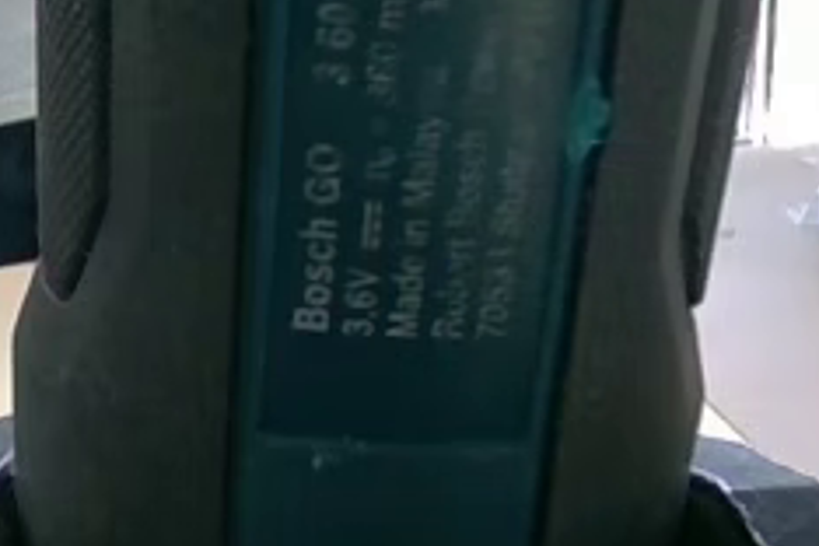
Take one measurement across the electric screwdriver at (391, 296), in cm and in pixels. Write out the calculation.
True size ~ 3.1 cm
Edge pixels: (34, 288), (692, 304)
Size in the image = sqrt((692 - 34)**2 + (304 - 288)**2) = 658 px
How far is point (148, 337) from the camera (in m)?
0.06
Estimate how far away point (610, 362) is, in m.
0.06
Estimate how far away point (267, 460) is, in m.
0.06
